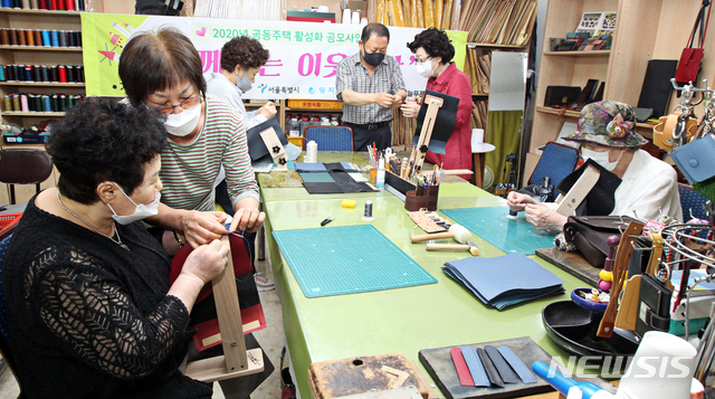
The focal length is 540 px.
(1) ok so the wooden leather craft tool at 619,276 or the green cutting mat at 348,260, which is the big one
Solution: green cutting mat
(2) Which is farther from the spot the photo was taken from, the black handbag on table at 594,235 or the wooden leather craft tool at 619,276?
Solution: black handbag on table
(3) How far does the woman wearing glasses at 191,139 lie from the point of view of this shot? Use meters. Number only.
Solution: 1.59
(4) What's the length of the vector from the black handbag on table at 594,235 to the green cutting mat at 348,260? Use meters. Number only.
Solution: 0.69
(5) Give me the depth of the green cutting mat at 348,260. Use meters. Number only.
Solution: 1.52
